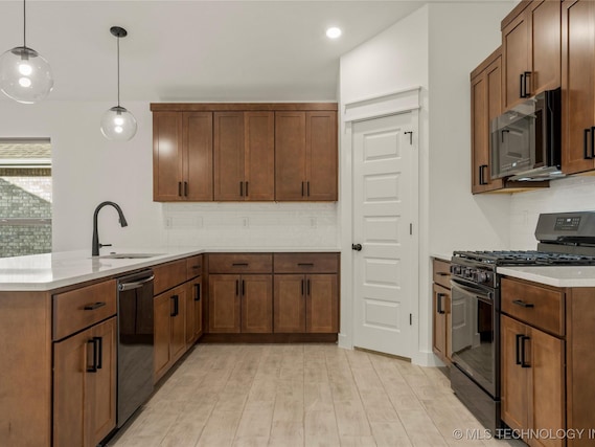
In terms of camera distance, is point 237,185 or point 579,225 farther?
point 237,185

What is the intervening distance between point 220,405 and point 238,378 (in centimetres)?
50

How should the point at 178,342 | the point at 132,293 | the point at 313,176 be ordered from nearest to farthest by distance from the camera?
the point at 132,293 → the point at 178,342 → the point at 313,176

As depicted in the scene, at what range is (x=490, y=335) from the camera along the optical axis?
2235 millimetres

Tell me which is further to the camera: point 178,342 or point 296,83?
point 296,83

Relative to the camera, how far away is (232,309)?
4.18 m

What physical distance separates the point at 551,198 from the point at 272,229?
9.63 ft

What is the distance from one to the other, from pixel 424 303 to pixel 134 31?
3.42m

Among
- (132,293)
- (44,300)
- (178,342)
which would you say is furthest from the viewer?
(178,342)

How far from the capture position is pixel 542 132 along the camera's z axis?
2.28 meters

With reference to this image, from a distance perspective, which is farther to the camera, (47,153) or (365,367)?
(47,153)

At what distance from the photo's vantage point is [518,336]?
6.47ft

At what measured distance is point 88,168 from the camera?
16.7 feet

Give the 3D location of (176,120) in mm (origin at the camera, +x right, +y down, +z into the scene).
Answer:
(-1320, -1117, 4653)

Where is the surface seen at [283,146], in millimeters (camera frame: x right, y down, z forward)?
(-145, -837, 4584)

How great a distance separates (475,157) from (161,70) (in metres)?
3.19

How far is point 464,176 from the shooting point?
3.41 m

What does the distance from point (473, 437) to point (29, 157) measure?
5.51 meters

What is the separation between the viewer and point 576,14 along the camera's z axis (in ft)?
6.78

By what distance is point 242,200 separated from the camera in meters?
4.64

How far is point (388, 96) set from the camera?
3.65m

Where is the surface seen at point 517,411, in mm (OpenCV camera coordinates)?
(1057, 906, 2007)

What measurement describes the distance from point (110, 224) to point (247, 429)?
3523 mm
